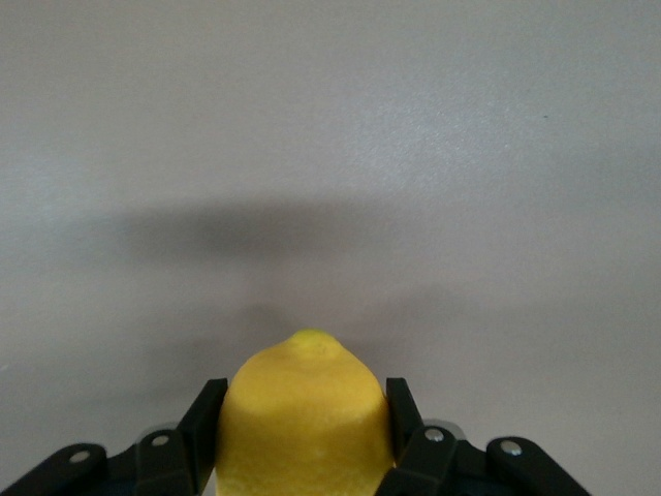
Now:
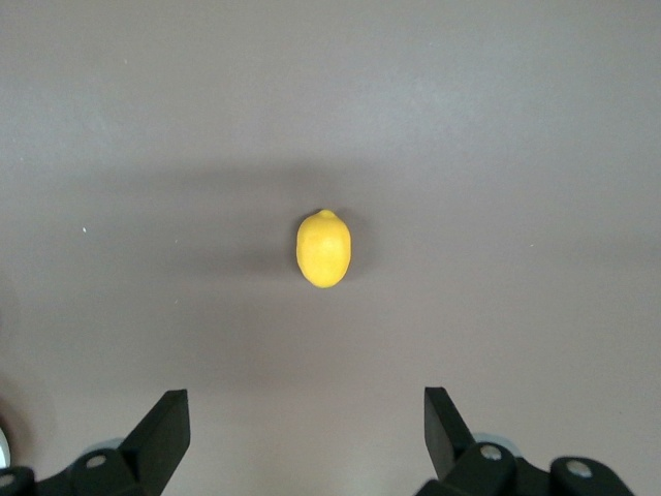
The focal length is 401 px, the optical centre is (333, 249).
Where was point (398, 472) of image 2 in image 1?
out of view
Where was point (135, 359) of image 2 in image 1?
out of view
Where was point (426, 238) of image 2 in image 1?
[565, 326]
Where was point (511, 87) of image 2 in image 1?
out of view
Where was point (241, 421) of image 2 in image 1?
out of view
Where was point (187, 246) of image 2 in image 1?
[18, 391]
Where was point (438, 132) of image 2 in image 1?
[580, 76]
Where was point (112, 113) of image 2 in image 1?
out of view
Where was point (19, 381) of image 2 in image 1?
out of view
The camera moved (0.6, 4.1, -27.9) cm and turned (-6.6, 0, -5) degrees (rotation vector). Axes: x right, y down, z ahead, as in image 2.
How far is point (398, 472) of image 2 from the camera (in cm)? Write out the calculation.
Match in image 1: out of view, so can't triangulate
Depth ≈ 58.6 cm
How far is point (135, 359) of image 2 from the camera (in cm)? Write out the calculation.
Match in image 1: out of view, so can't triangulate
Depth ≈ 54.9 cm
